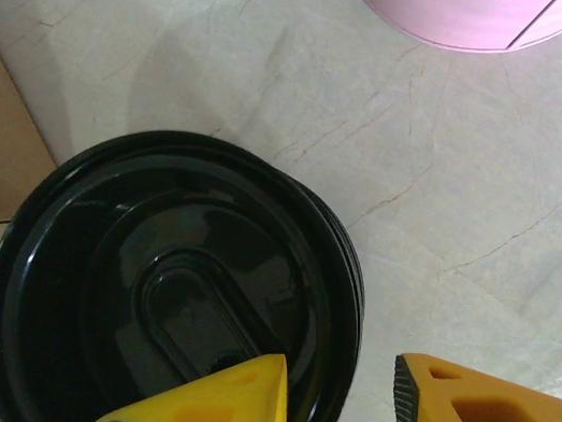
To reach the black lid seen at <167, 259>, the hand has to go left.
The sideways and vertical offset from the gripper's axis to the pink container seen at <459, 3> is 1.2 in right and 2.9 in up.
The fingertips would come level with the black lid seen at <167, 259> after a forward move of 0.9 in.
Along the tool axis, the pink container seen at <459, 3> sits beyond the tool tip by 2.2 in.
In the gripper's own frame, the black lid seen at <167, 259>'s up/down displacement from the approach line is 0.6 in up.
